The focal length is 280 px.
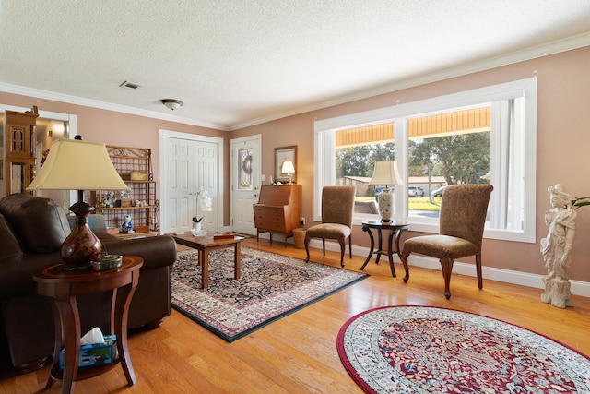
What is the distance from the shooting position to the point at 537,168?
279cm

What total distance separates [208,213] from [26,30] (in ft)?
13.5

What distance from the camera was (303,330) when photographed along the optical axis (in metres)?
1.96

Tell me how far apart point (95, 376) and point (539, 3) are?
3.75m

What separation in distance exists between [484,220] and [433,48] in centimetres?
177

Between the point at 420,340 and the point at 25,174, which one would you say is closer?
the point at 420,340

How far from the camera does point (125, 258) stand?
1.56m

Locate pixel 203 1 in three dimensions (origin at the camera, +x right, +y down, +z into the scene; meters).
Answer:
(-0.69, -1.48, 2.11)

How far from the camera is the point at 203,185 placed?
596 cm

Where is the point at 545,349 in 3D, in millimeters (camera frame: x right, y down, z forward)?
(1531, 931, 1703)

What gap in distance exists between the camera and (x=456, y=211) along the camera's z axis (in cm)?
289

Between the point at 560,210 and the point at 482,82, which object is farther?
the point at 482,82

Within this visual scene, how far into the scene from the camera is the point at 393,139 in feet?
12.8

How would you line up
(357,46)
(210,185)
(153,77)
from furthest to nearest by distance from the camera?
(210,185) > (153,77) > (357,46)

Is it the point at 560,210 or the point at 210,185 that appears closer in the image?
the point at 560,210

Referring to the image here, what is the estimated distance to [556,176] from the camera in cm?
270

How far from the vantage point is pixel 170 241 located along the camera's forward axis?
196 cm

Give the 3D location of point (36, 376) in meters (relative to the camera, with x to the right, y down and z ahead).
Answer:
(-1.37, 0.95, 1.47)

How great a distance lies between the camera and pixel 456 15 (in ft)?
7.41

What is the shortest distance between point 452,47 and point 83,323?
12.3 ft

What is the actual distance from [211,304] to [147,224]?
3241mm

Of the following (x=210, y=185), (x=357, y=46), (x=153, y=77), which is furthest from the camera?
(x=210, y=185)

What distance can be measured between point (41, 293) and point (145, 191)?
4.22 metres
